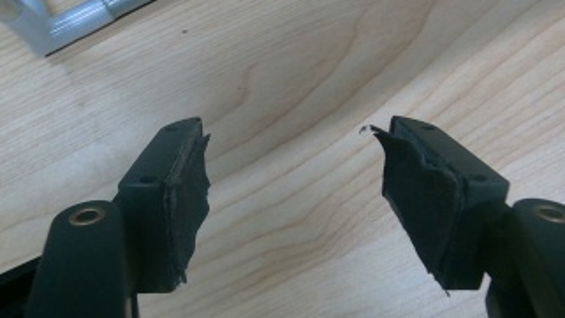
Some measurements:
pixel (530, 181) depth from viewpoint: 15.2 cm.
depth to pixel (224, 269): 14.6 cm.
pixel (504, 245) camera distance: 7.6 cm.
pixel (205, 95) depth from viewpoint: 15.8 cm.
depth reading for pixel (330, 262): 14.7 cm.
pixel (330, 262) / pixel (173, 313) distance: 6.3 cm.
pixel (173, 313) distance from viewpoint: 14.4 cm.
